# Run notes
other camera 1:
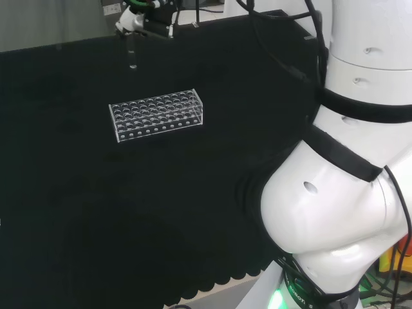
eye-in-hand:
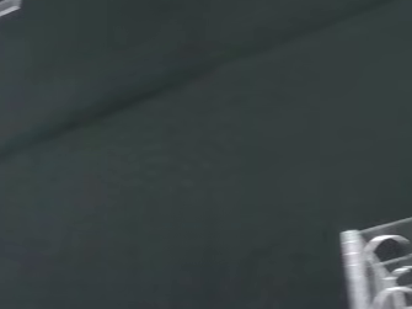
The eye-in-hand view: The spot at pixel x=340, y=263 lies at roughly forty-one centimetres from the camera.
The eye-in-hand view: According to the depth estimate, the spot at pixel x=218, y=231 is forty-six centimetres from the camera.
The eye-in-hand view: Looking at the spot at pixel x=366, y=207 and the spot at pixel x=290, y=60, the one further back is the spot at pixel x=290, y=60.
